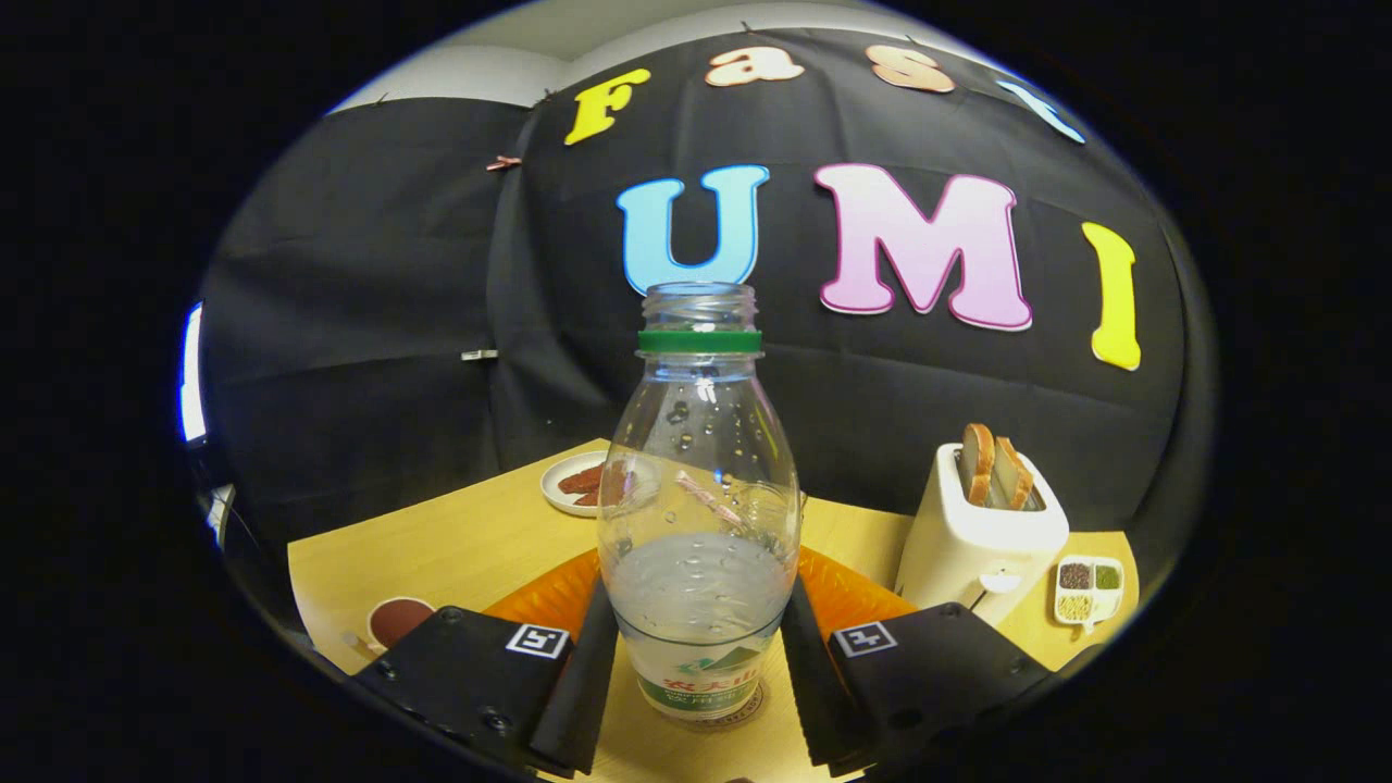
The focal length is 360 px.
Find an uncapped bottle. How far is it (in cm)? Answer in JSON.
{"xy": [700, 512], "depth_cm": 8.4}
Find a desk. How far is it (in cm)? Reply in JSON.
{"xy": [457, 544], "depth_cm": 36.4}
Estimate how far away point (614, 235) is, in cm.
65.5
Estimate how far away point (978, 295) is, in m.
0.370
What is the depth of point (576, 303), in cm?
76.0
